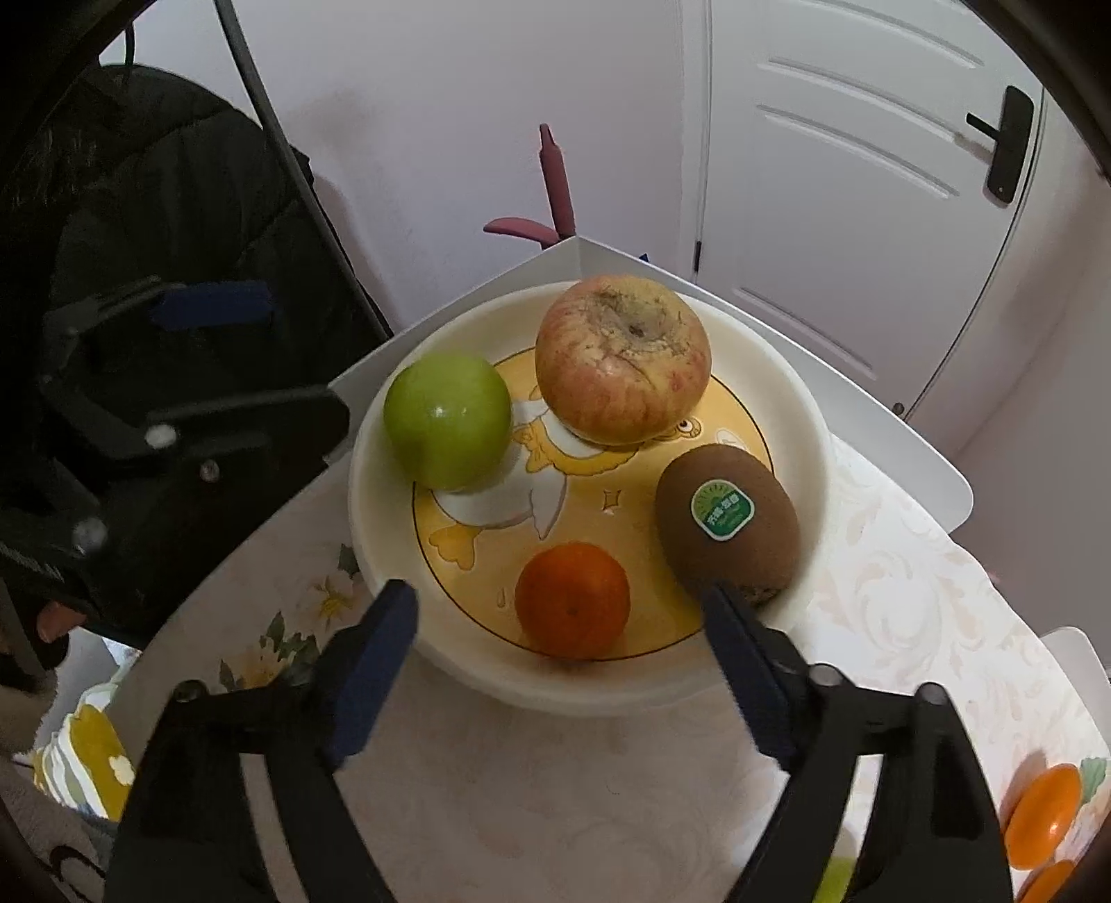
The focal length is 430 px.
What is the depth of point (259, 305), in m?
0.14
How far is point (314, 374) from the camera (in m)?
0.43
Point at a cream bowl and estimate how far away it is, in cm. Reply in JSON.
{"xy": [389, 556], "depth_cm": 15.1}
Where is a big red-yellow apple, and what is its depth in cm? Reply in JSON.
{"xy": [623, 369], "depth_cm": 14.1}
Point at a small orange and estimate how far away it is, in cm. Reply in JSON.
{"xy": [571, 599], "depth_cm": 12.6}
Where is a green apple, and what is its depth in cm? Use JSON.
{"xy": [448, 421], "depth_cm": 15.5}
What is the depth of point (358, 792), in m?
0.12
